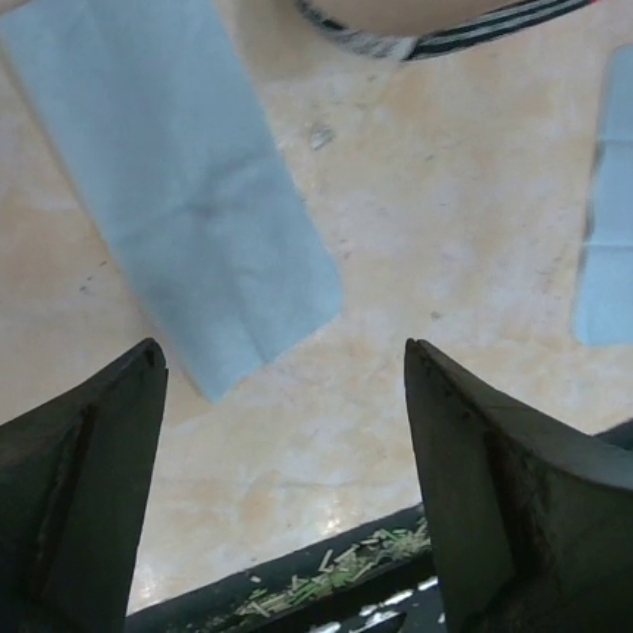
required lateral move for the light-blue cloth at (x=122, y=59) = left
jaw tips to the light-blue cloth at (x=122, y=59) forward along the gripper's pointing direction (inches) = 3.3
